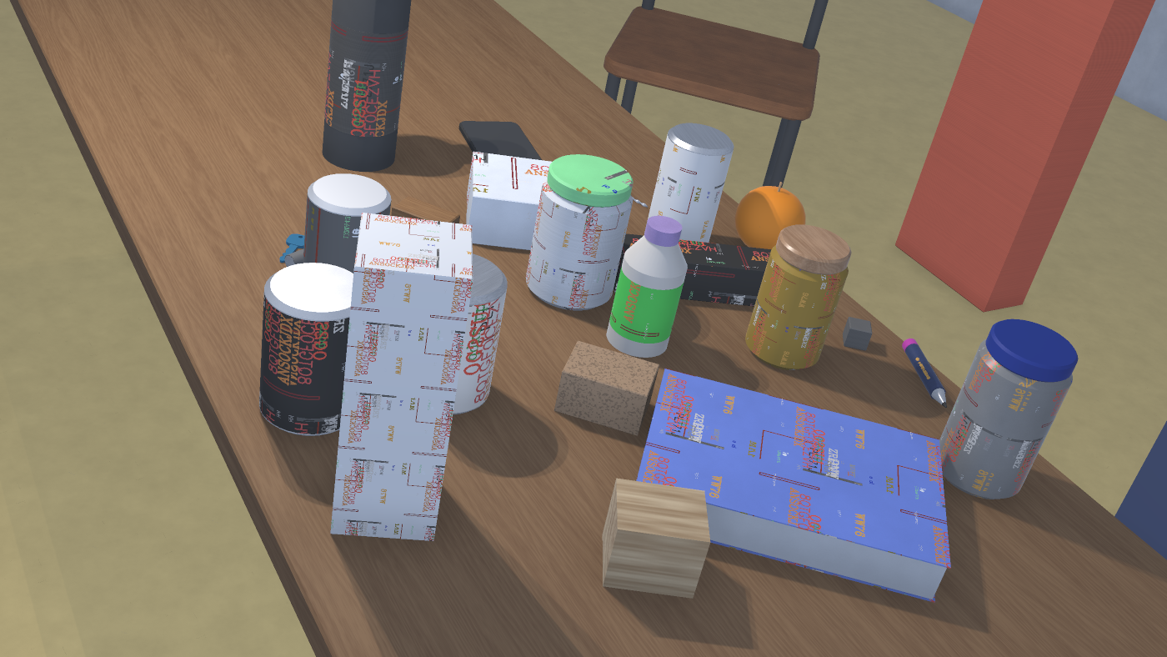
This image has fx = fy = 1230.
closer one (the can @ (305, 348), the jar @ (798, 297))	the can
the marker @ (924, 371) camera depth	1123 millimeters
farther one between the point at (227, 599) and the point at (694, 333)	the point at (227, 599)
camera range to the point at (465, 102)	1474 millimeters
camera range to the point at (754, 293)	1181 millimeters
